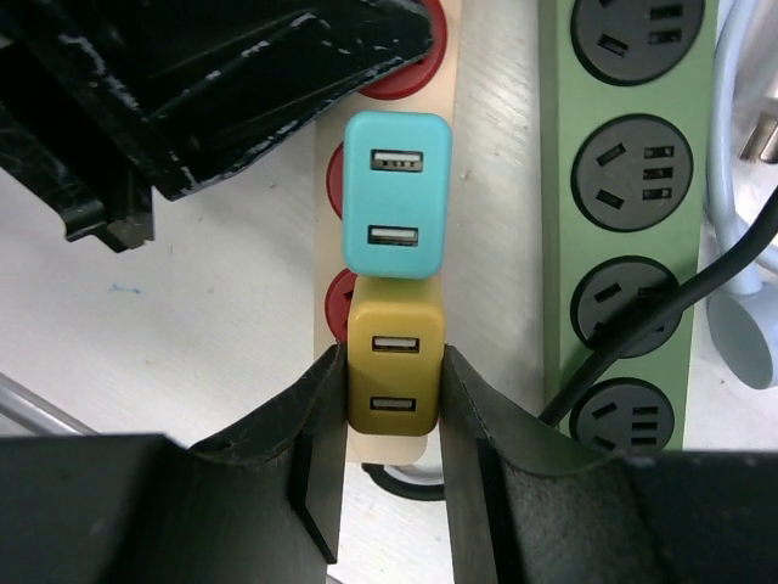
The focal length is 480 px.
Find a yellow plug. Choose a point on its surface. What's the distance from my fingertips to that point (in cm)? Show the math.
Where the fingertips would meet: pixel (394, 357), depth ≈ 14.9 cm
Yellow plug: pixel (398, 315), depth ≈ 12.8 cm
Forward = object depth − fingertip depth = 12.8 − 14.9 = -2.1 cm
Right of the fingertips ≈ 0.1 cm
Down from the fingertips ≈ -1.4 cm
Distance = √(forward² + right² + down²) = √((-2.1)² + 0.1² + (-1.4)²) = 2.5 cm
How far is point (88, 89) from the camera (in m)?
0.105
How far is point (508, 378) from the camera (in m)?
0.210
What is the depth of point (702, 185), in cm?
15.2
